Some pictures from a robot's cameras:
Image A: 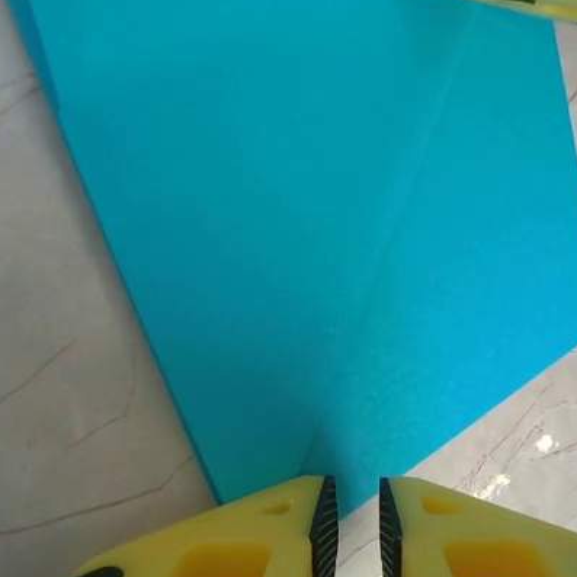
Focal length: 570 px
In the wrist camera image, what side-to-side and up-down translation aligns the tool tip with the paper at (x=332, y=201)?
Just 0.4 centimetres left and 4.6 centimetres up.
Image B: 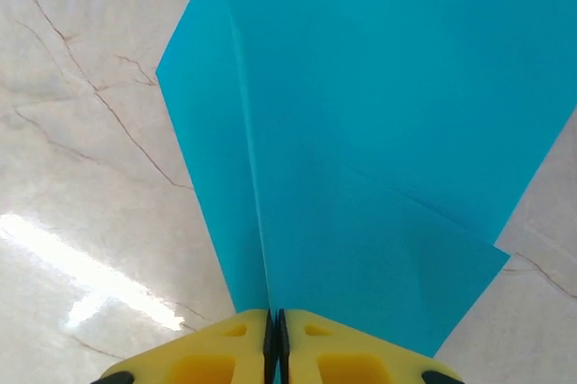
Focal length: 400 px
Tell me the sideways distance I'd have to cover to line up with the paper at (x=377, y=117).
About 2.4 centimetres right.
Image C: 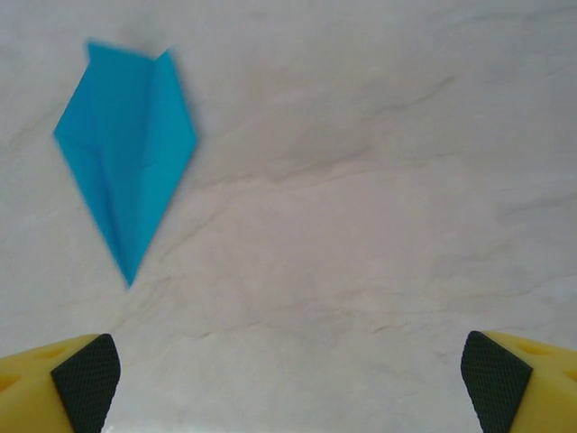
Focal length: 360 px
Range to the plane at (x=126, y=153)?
About 28.8 centimetres.
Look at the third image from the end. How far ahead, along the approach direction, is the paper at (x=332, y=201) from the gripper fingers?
Roughly 1.8 centimetres ahead of the tips.
